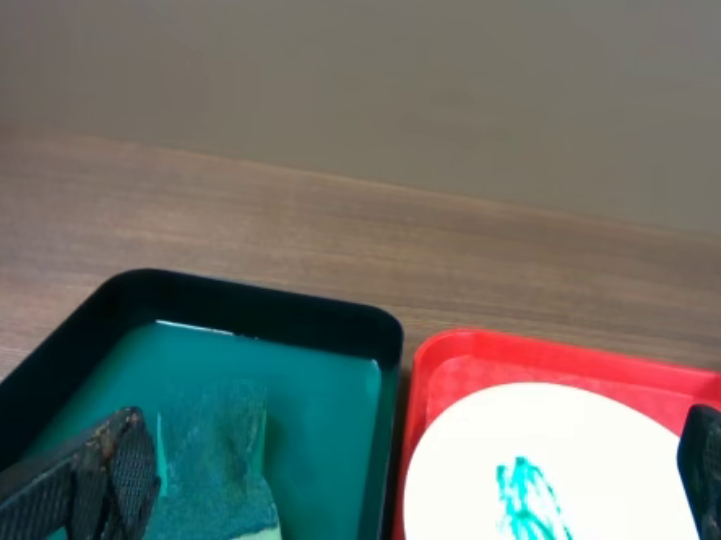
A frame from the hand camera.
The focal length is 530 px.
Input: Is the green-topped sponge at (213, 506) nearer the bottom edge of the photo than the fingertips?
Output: Yes.
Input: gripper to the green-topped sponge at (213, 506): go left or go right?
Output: Left.
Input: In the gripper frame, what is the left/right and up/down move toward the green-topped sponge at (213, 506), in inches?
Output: 3.4 in to the left; 4.9 in down.
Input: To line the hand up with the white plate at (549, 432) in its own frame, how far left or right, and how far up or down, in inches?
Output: 3.1 in to the right; 6.6 in down.
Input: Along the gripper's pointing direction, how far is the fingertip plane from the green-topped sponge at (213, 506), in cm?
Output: 8.1 cm.
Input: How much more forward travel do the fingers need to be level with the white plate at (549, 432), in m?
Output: 0.166 m.
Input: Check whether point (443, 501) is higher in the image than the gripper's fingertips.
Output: No.
